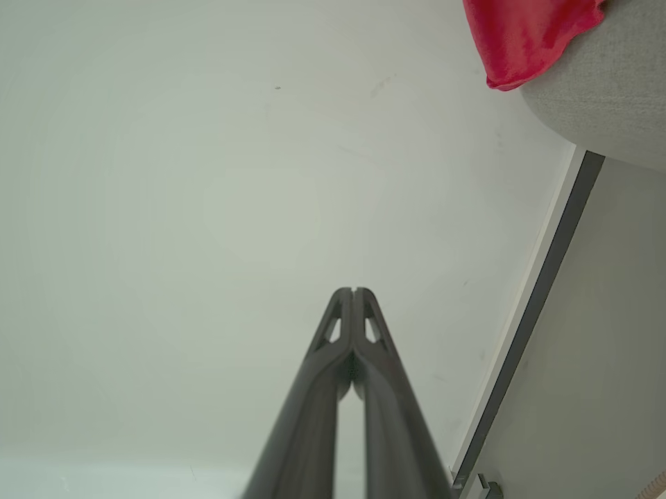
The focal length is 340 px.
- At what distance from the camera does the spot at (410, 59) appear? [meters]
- 0.54 meters.
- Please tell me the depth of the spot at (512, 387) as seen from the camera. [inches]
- 32 inches.
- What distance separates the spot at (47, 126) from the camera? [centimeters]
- 59 centimeters.
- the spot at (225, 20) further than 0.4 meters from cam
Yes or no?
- Yes.
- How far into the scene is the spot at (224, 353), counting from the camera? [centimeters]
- 79 centimeters.
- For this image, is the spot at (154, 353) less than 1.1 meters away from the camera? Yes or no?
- Yes.
